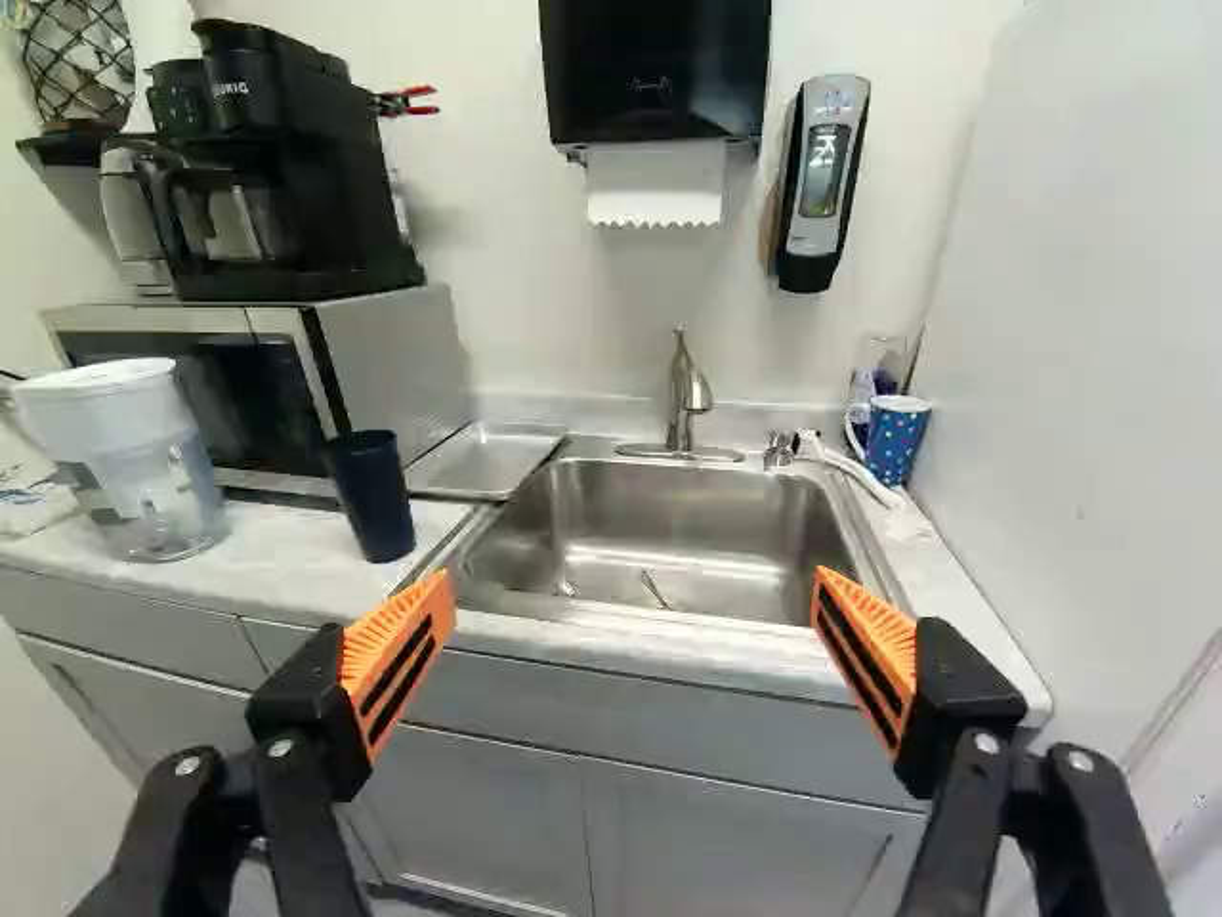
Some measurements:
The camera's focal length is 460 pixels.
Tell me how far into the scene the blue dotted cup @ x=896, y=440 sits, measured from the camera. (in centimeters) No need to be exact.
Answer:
Roughly 74 cm.
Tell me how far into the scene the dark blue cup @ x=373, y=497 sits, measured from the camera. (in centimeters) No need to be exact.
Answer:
Roughly 58 cm.
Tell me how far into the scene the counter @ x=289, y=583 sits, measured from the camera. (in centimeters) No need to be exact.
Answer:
Roughly 58 cm.
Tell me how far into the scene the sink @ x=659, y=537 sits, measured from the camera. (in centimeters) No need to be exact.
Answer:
Roughly 94 cm.
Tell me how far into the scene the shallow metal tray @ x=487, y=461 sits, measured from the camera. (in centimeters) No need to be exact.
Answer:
Roughly 91 cm.
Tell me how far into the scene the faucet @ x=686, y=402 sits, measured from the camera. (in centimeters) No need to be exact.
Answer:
Roughly 70 cm.
